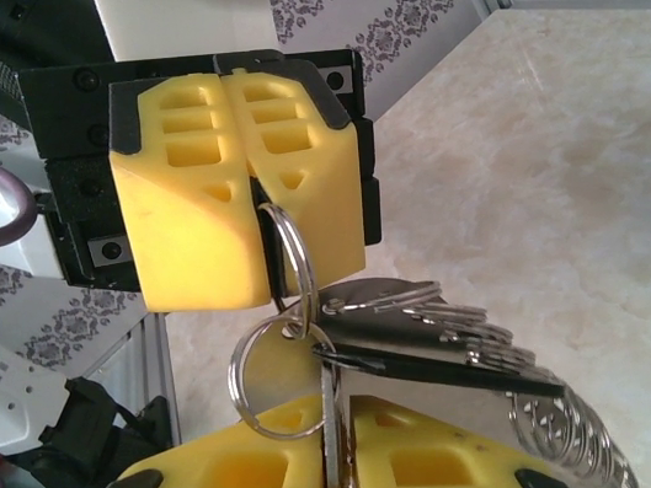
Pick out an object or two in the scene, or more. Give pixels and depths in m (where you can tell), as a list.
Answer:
- keyring (308, 259)
- keys (436, 336): 0.102 m
- larger split ring (234, 366)

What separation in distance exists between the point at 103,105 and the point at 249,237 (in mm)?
82

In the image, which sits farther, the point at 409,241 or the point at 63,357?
the point at 63,357

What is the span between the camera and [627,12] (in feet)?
1.753

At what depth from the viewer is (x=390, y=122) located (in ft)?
2.338

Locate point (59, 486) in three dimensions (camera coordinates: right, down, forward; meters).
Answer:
(-0.240, 0.219, 0.443)

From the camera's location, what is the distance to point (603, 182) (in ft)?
1.342

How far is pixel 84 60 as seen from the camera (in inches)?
7.59

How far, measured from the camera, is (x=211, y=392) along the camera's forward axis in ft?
1.838

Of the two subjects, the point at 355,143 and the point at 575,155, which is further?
the point at 575,155

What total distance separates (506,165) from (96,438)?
0.485m

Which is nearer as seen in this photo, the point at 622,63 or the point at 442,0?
the point at 622,63

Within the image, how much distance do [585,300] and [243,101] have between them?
32.9 cm

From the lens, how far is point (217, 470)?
0.227 ft

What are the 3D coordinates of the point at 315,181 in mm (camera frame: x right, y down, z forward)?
(-2, -12, 91)

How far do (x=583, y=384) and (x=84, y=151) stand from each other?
12.73 inches

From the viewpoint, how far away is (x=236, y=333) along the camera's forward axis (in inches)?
23.78

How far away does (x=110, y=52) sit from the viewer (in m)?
0.194
